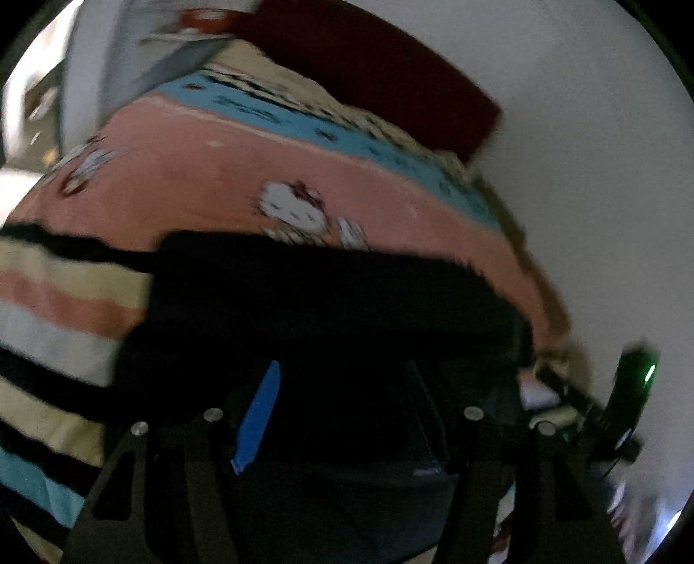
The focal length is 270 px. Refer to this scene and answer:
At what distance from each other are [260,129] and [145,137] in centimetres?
32.7

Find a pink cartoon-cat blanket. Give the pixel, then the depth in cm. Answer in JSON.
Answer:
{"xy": [243, 173], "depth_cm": 44.4}

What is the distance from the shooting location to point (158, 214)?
29.5 cm

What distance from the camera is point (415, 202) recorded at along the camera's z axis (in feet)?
2.532

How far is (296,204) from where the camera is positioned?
0.473m

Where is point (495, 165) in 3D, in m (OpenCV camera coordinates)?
(0.867, -0.727, 1.211)

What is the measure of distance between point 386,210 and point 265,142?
35.0 centimetres

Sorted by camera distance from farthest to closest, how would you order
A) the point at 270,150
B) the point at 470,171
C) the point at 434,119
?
1. the point at 470,171
2. the point at 434,119
3. the point at 270,150

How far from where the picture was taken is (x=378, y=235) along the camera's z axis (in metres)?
0.559

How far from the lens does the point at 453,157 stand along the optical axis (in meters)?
1.289

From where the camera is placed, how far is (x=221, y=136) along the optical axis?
1.570ft

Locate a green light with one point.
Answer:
(650, 374)

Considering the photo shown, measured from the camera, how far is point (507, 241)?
102.9 cm

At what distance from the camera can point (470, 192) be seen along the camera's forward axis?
1.128 metres

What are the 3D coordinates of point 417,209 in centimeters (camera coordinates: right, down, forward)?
(22.3, -25.1, 75.5)

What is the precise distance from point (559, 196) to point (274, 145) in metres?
1.163

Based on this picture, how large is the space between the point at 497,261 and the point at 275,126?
88.2cm

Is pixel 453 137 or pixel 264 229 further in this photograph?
pixel 453 137

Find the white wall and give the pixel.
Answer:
(585, 173)

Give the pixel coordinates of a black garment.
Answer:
(329,303)

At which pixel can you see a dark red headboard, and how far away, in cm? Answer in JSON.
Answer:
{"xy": [382, 70], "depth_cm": 94.0}

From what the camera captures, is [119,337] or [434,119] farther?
[434,119]
